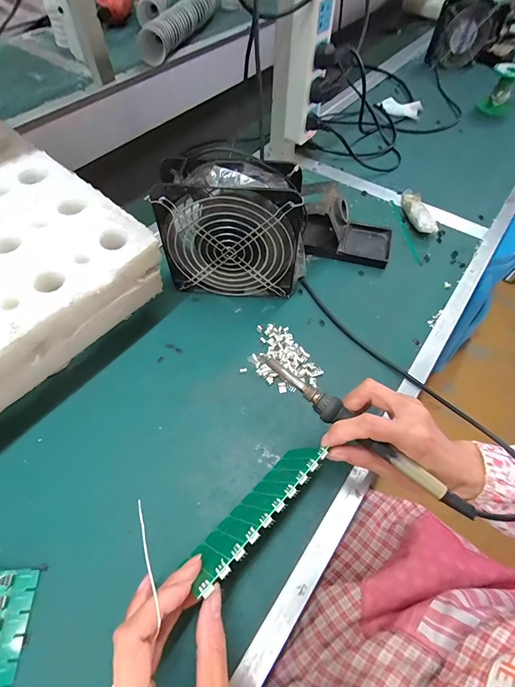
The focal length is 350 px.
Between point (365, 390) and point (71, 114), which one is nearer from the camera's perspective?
point (365, 390)

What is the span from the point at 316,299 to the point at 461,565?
0.35 meters

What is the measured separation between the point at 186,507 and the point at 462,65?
3.908ft

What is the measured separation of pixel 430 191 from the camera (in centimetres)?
104.5

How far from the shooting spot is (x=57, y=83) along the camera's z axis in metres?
0.80

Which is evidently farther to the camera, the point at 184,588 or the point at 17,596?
the point at 17,596

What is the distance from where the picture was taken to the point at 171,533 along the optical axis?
0.30m

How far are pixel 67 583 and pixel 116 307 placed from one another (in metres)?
0.24

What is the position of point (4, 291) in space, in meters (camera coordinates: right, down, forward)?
(-0.216, -0.044, 0.299)

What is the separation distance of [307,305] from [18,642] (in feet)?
1.32

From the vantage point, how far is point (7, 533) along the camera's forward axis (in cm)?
29.6

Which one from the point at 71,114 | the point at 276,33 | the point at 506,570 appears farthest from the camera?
the point at 71,114

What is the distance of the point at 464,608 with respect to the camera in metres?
0.34

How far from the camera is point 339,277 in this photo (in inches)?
18.24

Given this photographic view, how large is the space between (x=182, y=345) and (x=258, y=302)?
0.360ft

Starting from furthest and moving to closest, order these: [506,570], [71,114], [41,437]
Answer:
[71,114]
[506,570]
[41,437]

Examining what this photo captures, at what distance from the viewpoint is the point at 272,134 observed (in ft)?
2.00

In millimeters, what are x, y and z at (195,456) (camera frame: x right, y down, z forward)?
(-61, 110, 343)

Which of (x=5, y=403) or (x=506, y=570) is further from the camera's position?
(x=506, y=570)

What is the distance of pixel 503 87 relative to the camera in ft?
2.37

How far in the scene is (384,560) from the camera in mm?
414

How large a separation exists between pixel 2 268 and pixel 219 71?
410 millimetres

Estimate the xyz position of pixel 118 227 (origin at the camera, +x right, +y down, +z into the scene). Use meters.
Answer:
(-0.136, -0.113, 0.343)
